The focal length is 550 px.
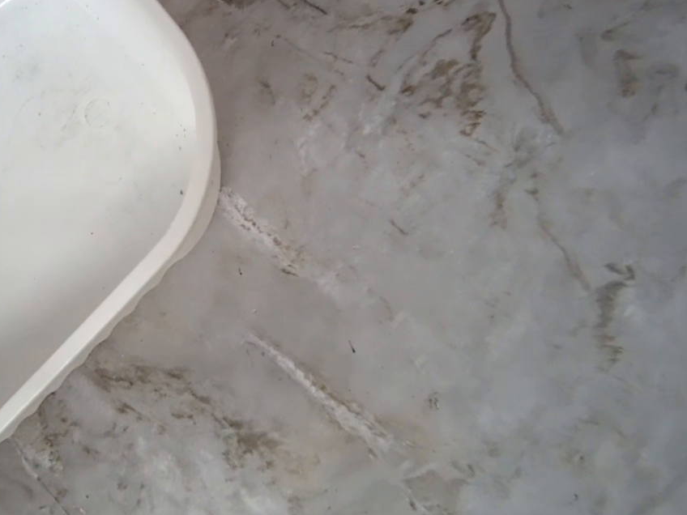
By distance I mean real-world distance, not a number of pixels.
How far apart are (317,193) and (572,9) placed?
0.111 meters

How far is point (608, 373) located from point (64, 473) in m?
0.225

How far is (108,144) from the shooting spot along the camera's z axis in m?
0.229

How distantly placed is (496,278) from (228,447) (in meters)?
0.124

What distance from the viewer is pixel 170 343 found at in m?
0.225

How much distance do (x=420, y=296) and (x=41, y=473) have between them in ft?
0.598

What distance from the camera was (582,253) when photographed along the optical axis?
0.753ft

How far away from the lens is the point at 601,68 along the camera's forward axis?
23.3 centimetres

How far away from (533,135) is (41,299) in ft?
0.700

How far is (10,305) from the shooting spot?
224 millimetres

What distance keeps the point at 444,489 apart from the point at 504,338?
0.059 m

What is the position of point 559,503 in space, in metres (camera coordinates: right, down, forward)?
(0.076, 0.086, 0.225)

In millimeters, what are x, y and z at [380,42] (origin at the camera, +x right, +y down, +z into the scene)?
(11, -80, 233)

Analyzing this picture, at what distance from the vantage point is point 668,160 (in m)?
0.232

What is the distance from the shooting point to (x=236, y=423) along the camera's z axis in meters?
0.224

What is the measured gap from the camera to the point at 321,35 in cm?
23.3

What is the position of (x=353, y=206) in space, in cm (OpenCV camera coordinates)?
(0.1, -1.9, 22.9)

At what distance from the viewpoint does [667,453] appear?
0.227 meters
